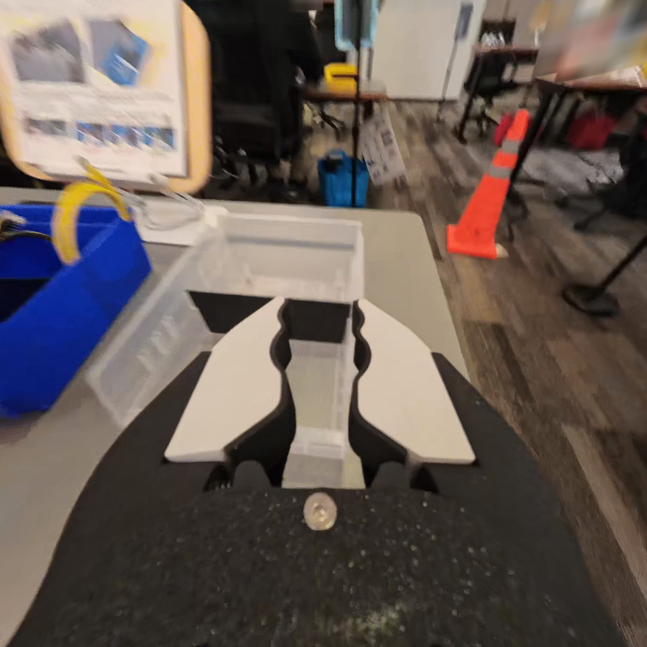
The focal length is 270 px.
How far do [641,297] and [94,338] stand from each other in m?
2.303

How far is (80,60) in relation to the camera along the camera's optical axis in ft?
1.289

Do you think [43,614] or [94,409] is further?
[94,409]

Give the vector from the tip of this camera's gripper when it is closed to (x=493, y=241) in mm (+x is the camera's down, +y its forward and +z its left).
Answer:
(-506, 1573, -1077)

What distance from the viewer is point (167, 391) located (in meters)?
0.077

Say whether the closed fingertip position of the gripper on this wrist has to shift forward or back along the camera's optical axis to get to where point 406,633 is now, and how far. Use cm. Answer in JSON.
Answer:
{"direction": "back", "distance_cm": 10.6}

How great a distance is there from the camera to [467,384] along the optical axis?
8.0 centimetres

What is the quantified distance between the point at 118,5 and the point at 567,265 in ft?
7.197

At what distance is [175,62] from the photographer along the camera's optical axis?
0.380 meters

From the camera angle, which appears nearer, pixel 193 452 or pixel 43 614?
pixel 43 614

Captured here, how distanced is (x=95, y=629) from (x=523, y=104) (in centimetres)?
560.4

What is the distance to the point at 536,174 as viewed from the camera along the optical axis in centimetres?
272.6

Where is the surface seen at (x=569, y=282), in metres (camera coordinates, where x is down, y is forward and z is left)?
(-0.233, 1.546, -1.402)

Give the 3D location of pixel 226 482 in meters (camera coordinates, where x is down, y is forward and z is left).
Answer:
(0.038, 0.064, 0.023)

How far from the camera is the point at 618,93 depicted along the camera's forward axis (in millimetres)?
1734

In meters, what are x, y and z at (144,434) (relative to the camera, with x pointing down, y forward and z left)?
(0.027, 0.065, 0.043)

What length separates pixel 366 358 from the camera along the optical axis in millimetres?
92

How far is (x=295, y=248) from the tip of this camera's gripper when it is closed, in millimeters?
300

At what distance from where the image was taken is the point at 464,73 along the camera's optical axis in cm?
459.2

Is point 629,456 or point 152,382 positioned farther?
point 629,456

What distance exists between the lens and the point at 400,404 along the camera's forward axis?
74 mm

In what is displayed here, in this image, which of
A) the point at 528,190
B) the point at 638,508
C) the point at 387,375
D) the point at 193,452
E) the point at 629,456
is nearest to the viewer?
the point at 193,452

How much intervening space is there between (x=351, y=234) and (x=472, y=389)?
34.7cm

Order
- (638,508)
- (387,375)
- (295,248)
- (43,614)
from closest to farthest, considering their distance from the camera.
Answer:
(43,614) → (387,375) → (295,248) → (638,508)

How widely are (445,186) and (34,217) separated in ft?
9.247

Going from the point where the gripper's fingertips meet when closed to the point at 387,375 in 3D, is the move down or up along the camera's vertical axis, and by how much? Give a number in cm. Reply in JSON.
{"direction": "down", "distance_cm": 2.6}

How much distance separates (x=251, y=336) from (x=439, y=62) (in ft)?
22.008
